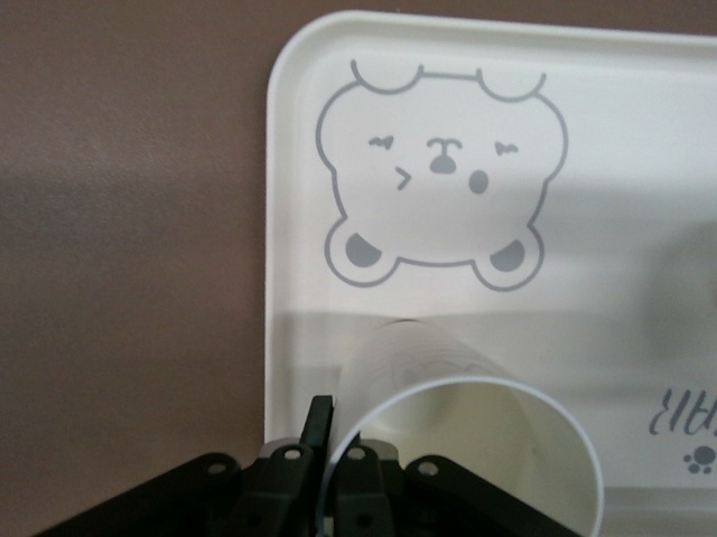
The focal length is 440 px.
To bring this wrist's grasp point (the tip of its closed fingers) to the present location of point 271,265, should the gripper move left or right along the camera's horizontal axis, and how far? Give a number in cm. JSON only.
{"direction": "left", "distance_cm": 2.5}

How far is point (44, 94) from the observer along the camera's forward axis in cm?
16.8

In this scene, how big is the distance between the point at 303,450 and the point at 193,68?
0.148 meters

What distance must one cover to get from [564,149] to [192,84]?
0.503 feet

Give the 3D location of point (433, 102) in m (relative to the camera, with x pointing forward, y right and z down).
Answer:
(0.173, 0.028, -0.069)

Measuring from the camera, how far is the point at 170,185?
0.580 ft

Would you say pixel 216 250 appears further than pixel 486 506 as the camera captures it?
Yes

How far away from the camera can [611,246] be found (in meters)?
0.189

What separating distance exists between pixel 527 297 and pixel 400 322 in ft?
0.187

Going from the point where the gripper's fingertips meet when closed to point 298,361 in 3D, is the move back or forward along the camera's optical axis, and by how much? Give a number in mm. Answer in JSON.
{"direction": "forward", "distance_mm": 25}

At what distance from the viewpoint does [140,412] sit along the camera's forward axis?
0.193m

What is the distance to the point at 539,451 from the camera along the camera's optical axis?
163mm

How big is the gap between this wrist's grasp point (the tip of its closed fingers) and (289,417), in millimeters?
36

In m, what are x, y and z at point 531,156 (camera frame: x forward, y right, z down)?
(0.180, 0.070, -0.049)

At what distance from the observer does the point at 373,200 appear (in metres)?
0.179

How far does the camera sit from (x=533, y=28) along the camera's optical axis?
16.2 cm

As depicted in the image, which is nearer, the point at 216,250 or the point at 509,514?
the point at 509,514

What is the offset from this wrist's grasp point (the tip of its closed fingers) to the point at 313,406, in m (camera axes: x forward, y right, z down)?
(-0.012, -0.007, -0.015)

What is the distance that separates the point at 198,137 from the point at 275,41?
0.048m

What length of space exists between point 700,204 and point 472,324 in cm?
11.2

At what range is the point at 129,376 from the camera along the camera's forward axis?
0.190 metres

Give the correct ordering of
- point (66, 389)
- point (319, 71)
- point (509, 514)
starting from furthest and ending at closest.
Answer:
point (66, 389) > point (319, 71) > point (509, 514)

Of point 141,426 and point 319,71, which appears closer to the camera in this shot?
point 319,71

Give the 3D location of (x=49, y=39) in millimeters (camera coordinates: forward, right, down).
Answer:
(165, -120, -90)

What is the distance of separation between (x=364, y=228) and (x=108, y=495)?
0.562 feet

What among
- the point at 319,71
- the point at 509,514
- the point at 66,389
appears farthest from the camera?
the point at 66,389

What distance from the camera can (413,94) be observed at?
172 millimetres
